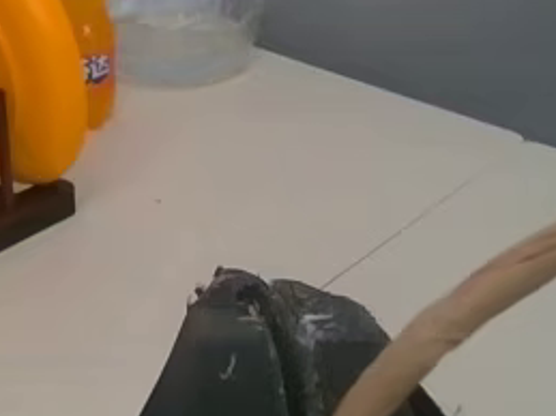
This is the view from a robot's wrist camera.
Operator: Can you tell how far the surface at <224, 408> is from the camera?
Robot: 0.066 m
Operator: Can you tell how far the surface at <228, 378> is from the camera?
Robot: 0.069 m
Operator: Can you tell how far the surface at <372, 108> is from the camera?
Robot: 0.728 m
